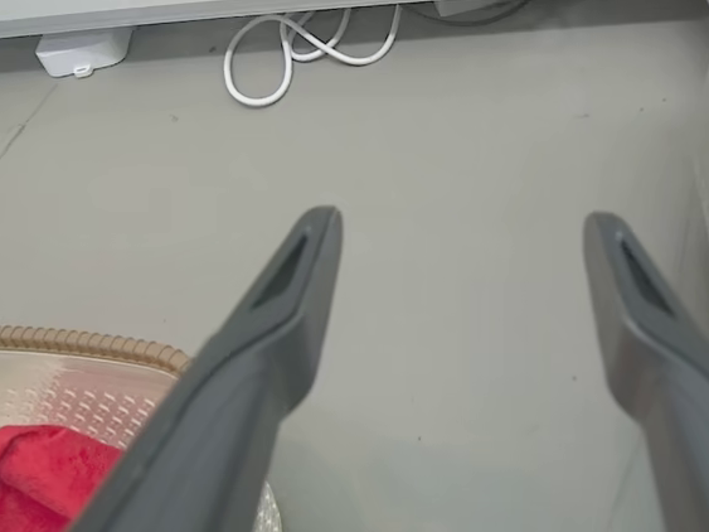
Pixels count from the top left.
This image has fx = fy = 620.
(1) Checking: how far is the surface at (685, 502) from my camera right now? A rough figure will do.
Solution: Approximately 6cm
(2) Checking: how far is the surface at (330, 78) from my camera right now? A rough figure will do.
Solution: Approximately 66cm
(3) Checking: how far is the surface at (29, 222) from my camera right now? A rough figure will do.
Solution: Approximately 63cm
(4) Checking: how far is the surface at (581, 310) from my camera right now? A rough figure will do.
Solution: Approximately 44cm
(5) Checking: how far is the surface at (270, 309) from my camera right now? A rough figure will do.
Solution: Approximately 9cm
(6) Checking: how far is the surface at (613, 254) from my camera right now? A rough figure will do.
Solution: Approximately 9cm
